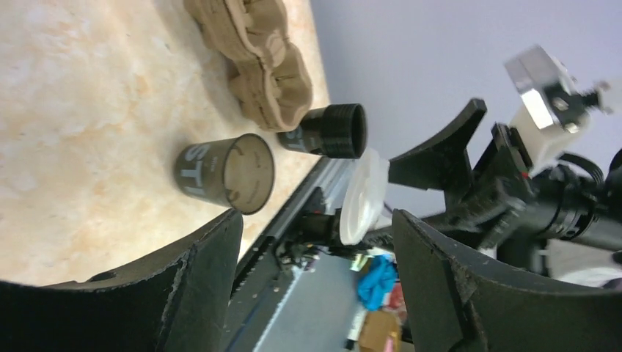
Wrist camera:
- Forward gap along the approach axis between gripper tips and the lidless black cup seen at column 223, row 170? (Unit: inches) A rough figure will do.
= 5
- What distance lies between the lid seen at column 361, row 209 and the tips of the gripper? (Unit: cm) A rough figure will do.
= 11
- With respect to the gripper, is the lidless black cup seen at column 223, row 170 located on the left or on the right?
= left
